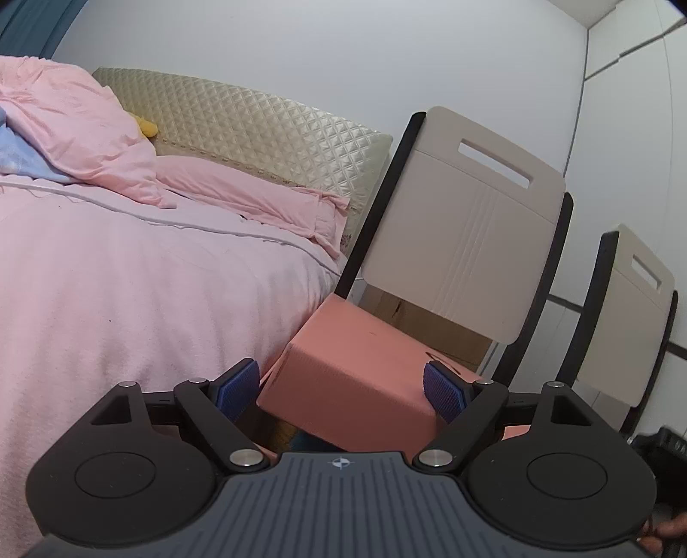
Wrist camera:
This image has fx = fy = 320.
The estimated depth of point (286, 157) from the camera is 1201 millimeters.
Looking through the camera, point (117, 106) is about 649 millimeters away.
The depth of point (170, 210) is 484 millimeters.
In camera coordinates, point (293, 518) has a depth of 43 millimeters.
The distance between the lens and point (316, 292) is 478 millimeters.
